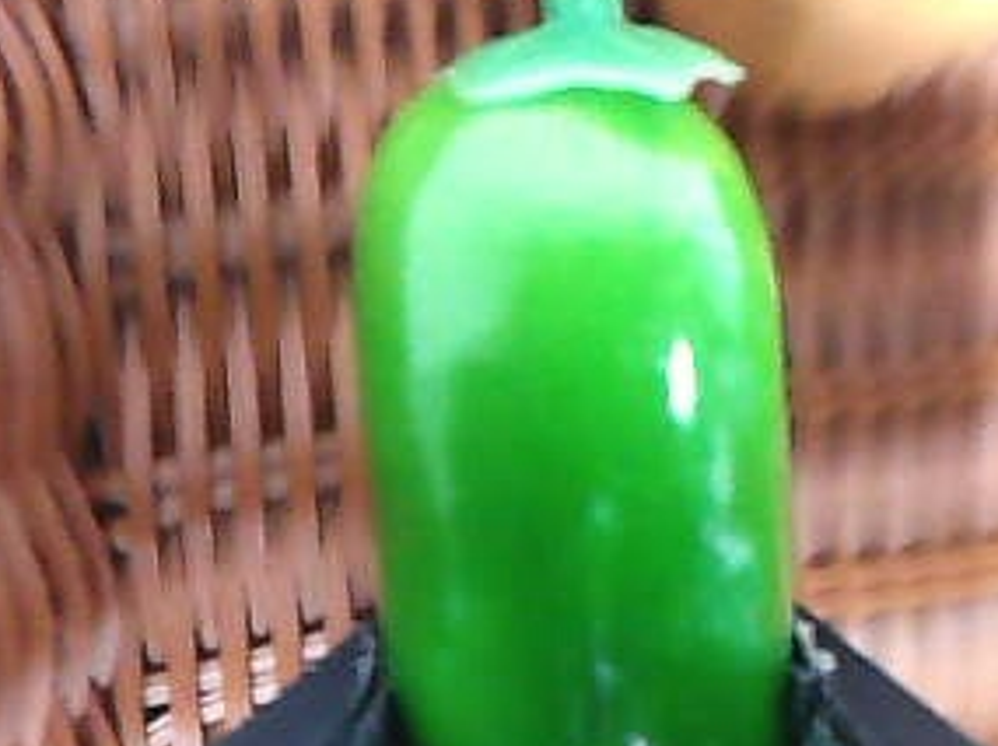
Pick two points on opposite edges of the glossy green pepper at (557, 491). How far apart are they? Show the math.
Actual size ≈ 2.9 cm
Edge pixels: (377, 506), (789, 474)
Size in pixels = sqrt((789 - 377)^2 + (506 - 474)^2) = 413 px
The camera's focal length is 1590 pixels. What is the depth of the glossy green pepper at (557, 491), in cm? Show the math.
Depth = focal length * actual size / size in pixels = 1590 * 2.9 / 413 = 11.2 cm
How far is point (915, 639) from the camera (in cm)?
17.3
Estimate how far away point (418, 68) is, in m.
0.165
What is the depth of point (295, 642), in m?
0.162
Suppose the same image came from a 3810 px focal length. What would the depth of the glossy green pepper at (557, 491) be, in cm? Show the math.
Depth = focal length * actual size / size in pixels = 3810 * 2.9 / 413 = 26.8 cm
